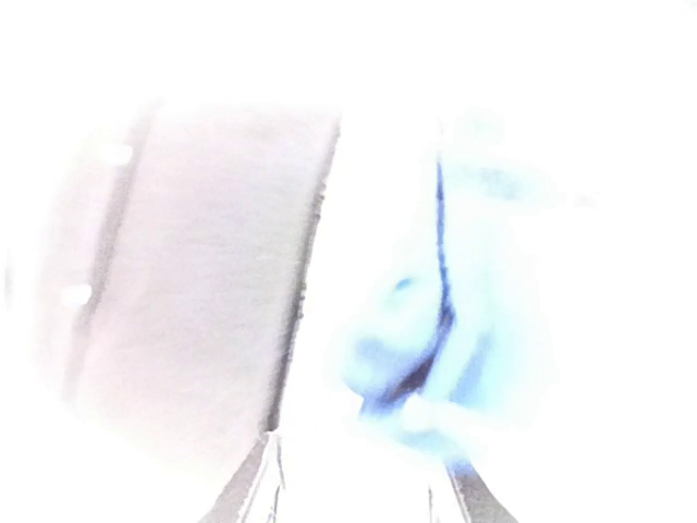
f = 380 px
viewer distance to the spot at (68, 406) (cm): 20.6
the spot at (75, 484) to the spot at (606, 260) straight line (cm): 36.5
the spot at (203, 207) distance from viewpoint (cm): 20.9
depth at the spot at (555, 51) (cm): 17.9
